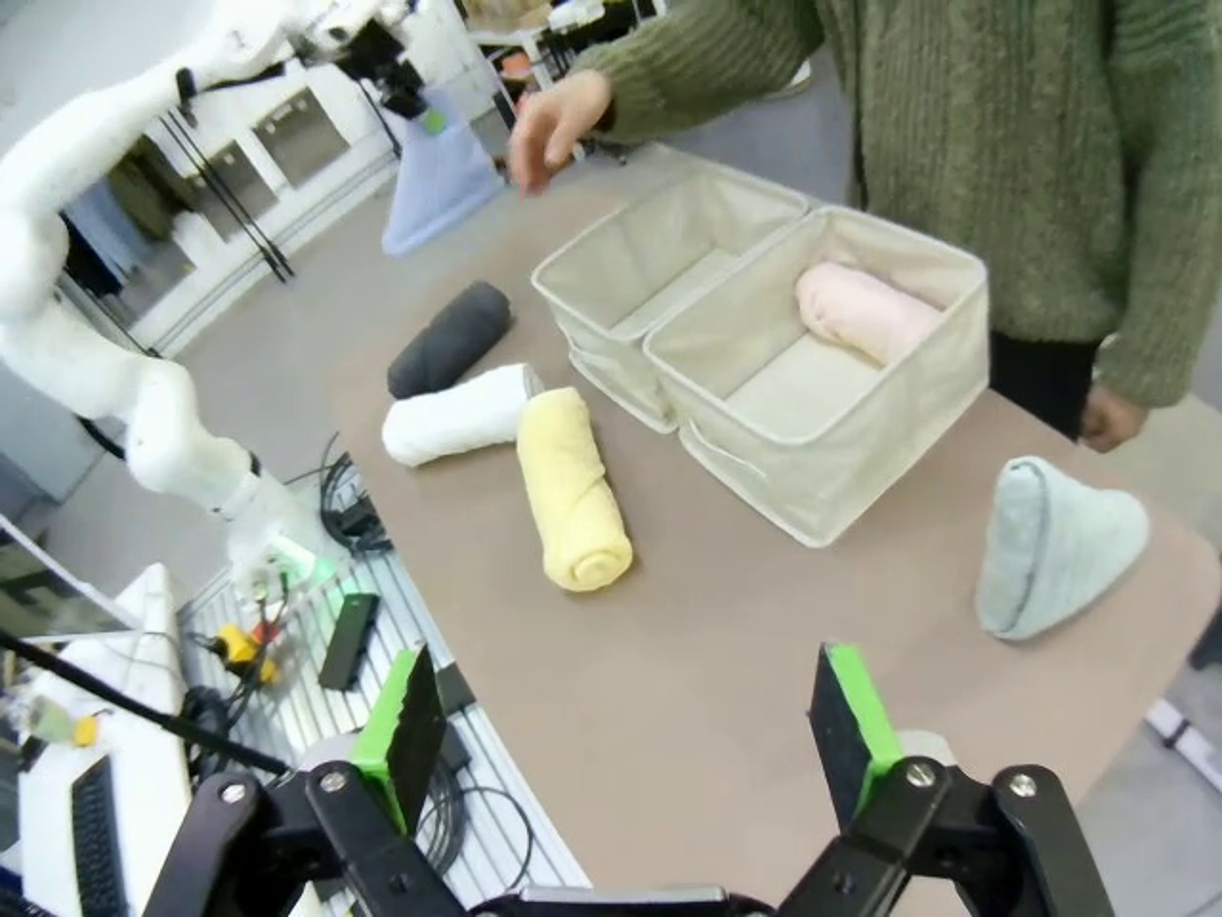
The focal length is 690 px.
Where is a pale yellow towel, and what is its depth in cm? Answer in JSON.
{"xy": [587, 549], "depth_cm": 62.6}
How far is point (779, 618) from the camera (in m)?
0.593
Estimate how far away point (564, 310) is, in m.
0.751
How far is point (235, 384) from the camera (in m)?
3.128
